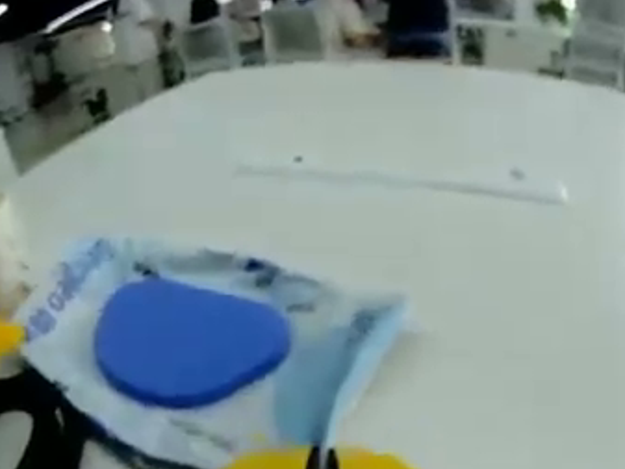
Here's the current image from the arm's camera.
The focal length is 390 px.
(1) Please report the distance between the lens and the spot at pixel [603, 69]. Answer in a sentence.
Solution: From where the picture was taken, the spot at pixel [603, 69] is about 209.4 cm away.
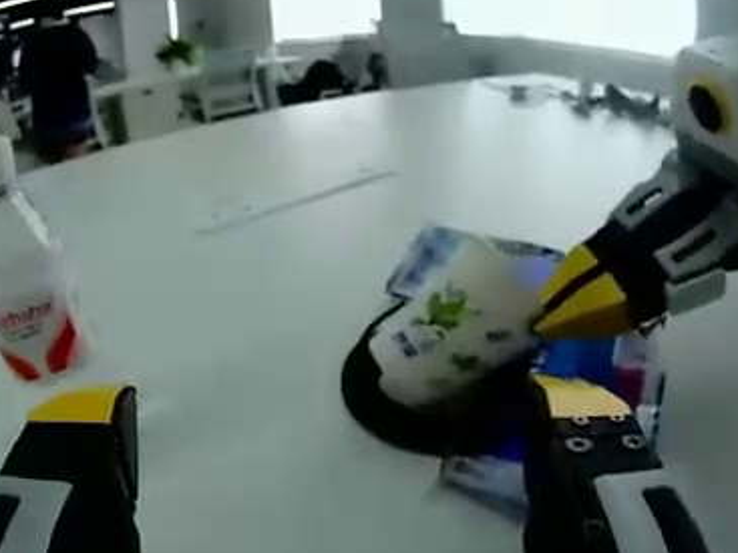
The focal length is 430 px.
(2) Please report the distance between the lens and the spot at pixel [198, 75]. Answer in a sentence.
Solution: From where the picture was taken, the spot at pixel [198, 75] is about 275.9 cm away.
